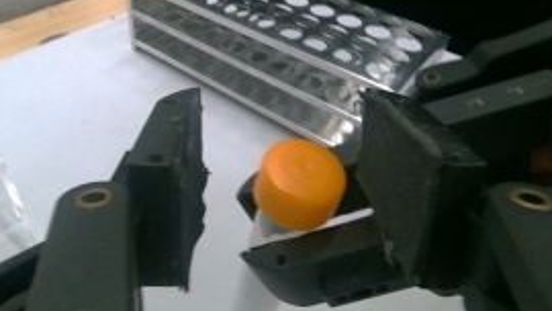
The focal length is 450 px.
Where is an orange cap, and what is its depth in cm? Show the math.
Pixel: (299, 183)
Opposite edges: (283, 228), (316, 144)
Size in pixels = √((316 − 283)² + (228 − 144)²) = 90 px
Physical size ≈ 2.4 cm
Depth = focal length × physical size / size in pixels = 450 × 2.4 / 90 = 12.0 cm
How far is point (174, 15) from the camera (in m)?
0.39
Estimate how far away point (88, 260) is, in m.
0.06
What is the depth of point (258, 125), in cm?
34.6
